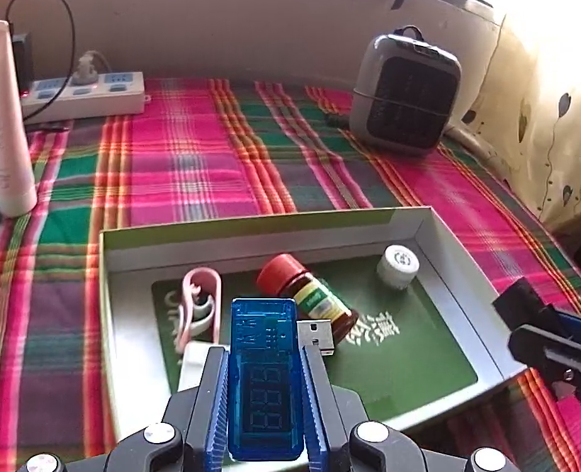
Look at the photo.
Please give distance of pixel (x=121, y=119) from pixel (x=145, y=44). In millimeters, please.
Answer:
190
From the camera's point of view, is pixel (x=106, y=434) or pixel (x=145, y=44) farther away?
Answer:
pixel (x=145, y=44)
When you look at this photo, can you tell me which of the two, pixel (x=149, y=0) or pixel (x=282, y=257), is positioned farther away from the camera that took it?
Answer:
pixel (x=149, y=0)
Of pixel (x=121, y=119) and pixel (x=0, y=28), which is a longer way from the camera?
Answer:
pixel (x=121, y=119)
